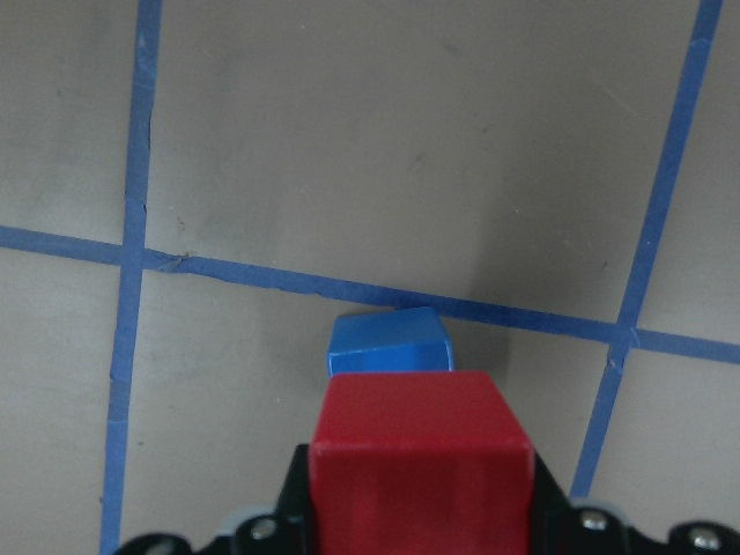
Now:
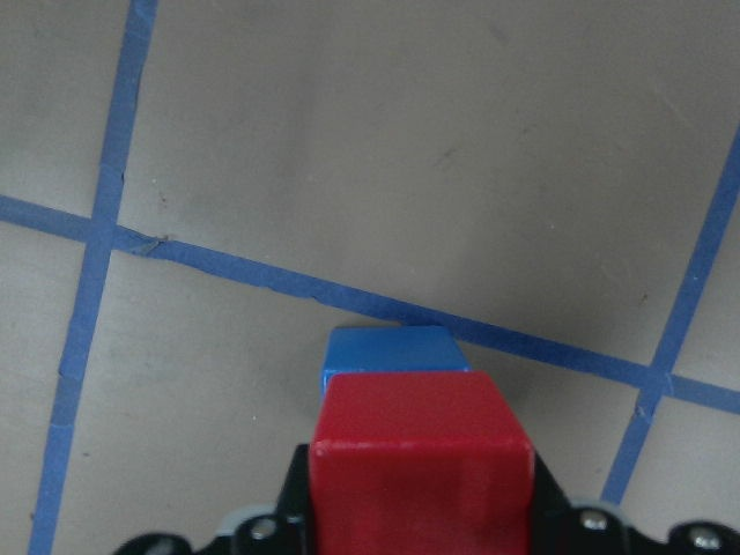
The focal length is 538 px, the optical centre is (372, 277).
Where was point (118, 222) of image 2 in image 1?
[145, 246]
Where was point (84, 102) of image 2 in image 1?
[106, 147]
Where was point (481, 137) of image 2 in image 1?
[446, 140]
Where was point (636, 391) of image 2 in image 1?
[606, 346]
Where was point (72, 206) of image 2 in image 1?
[105, 236]
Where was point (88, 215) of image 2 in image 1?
[120, 242]
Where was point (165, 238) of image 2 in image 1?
[186, 255]
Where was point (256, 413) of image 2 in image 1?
[279, 395]
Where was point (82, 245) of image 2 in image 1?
[118, 268]
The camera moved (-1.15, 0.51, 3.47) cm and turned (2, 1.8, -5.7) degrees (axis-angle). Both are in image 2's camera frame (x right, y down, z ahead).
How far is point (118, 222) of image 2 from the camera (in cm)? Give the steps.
In image 1: (145, 246)
Lens distortion: small
With the camera's turn undone = (145, 246) rotated by (-2, -1.8, 5.7) degrees = (129, 241)
Parallax in y = 241 - 222 = 19 px
Pixels from centre = 241 - 277 = -36 px
Depth = (focal length * move down - pixels from centre * move ahead) / parallax = (538 * 0.51 - (-36) * 3.47) / 19 = (274.38 - (-124.92)) / 19 = 399.3 / 19 = 21.0 cm
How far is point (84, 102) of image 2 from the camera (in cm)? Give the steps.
In image 1: (106, 147)
Lens distortion: small
With the camera's turn undone = (106, 147) rotated by (-2, -1.8, 5.7) degrees = (101, 138)
Parallax in y = 138 - 102 = 36 px
Pixels from centre = 138 - 277 = -139 px
Depth = (focal length * move down - pixels from centre * move ahead) / parallax = (538 * 0.51 - (-139) * 3.47) / 36 = (274.38 - (-482.33)) / 36 = 756.71 / 36 = 21.0 cm
